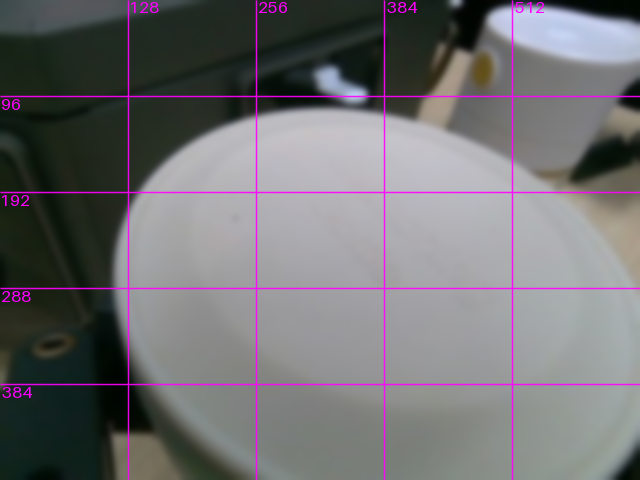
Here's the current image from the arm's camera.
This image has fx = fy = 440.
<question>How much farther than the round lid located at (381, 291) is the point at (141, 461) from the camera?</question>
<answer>Roughly 8.0cm farther from the camera.</answer>
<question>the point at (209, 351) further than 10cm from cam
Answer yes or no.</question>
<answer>No</answer>
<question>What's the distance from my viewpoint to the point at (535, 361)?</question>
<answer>The depth is 6.7cm.</answer>
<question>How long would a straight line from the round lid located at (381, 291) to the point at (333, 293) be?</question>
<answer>That's roughly 0.8cm.</answer>
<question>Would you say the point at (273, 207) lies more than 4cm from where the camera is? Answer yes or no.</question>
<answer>Yes</answer>
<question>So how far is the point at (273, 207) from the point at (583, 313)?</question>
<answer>Looks like 5.6cm.</answer>
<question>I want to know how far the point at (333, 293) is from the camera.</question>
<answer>7.1cm, roughly.</answer>
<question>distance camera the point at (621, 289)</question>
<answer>7.9cm from the camera.</answer>
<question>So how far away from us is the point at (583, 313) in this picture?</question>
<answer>The depth is 7.4cm.</answer>
